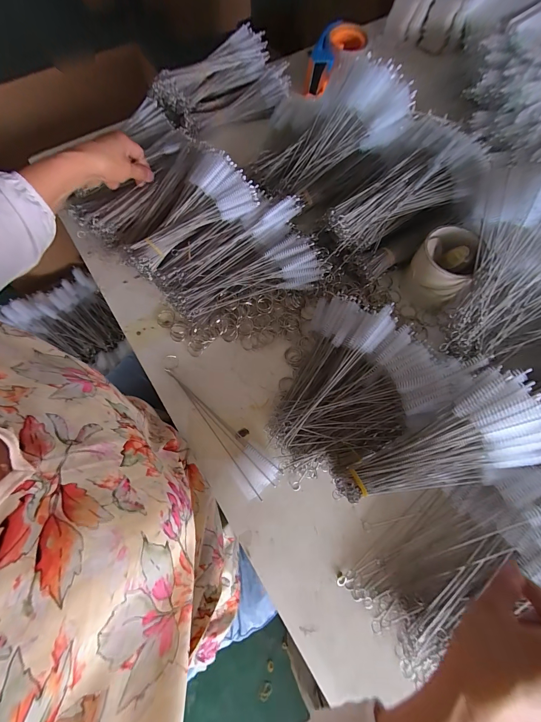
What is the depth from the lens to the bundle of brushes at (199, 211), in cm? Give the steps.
Edge pixels: (128, 258), (240, 171)
Actual span across the line of sight ≈ 21.1 cm
Span in pixels = √((240 − 128)² + (258 − 171)²) = 142 px
Focal length ≈ 290 px
Depth = focal length × actual span ÷ span in pixels = 290 × 21.1 ÷ 142 = 43.1 cm
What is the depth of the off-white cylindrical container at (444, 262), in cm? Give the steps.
Edge pixels: (440, 227), (440, 306)
Actual span across the line of sight ≈ 10.9 cm
Span in pixels = 306 − 227 = 79 px
Depth = focal length × actual span ÷ span in pixels = 290 × 10.9 ÷ 79 = 40.0 cm
